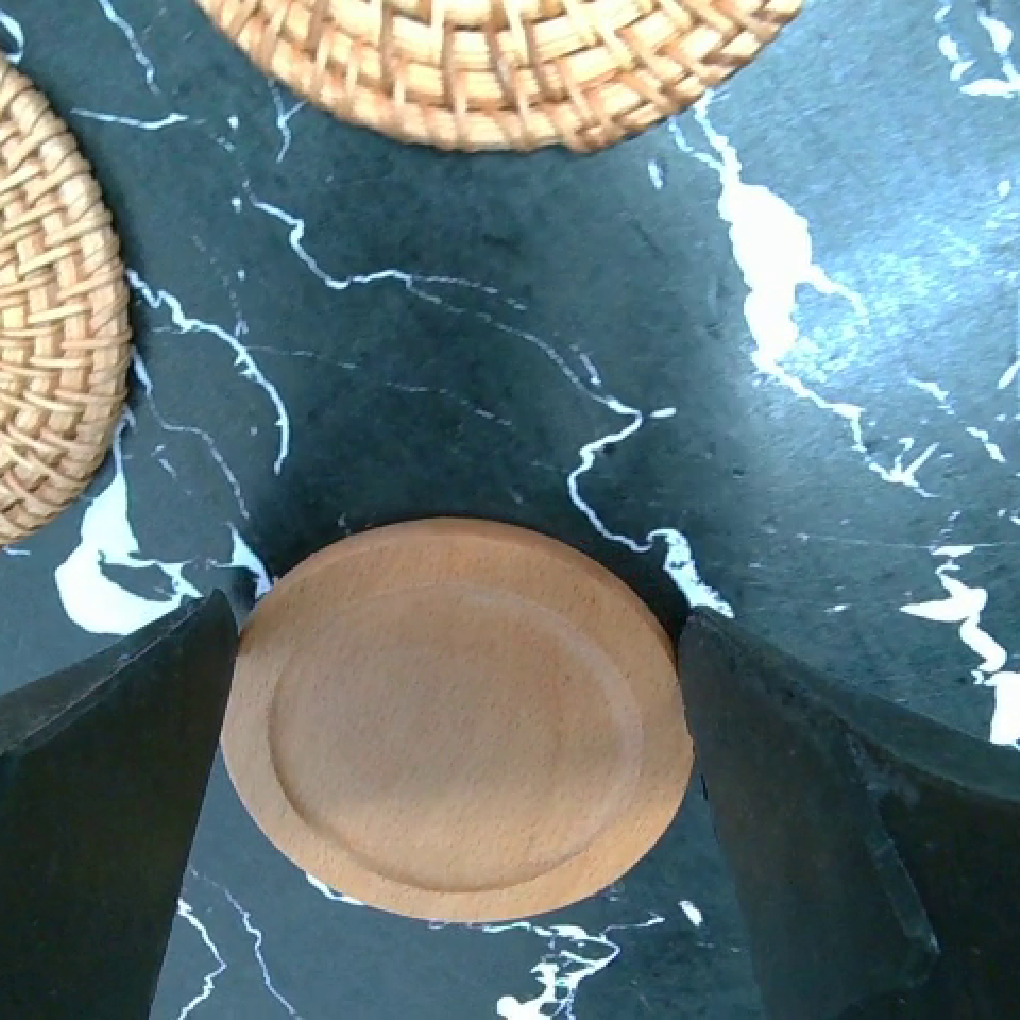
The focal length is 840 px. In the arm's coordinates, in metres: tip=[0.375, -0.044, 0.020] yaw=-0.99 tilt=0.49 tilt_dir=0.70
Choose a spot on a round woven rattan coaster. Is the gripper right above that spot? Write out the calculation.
Round woven rattan coaster: pixel (438, 73)
Spot straight below the gripper: (452, 621)
Offset right in the picture ≈ -0.001 m
Offset up in the picture ≈ 0.088 m
Picture right, in the arm's axes = (cos(yaw), sin(yaw)) = (cos(-0.99), sin(-0.99)) = (0.549, -0.836)
Picture up, in the arm's axes = (-sin(yaw), cos(yaw)) = (0.836, 0.549)
Move = offset right × picture right + offset up × picture up = -0.001 × (0.549, -0.836) + 0.088 × (0.836, 0.549) = (0.073, 0.049) m
Target = tip + move = (0.375, -0.044) + (0.073, 0.049) = (0.448, 0.005) m
Distance to move = √(0.073² + 0.049²) = 0.088 m
Lined up (within 0.02 m)? 0.088 ≥ 0.02, so no
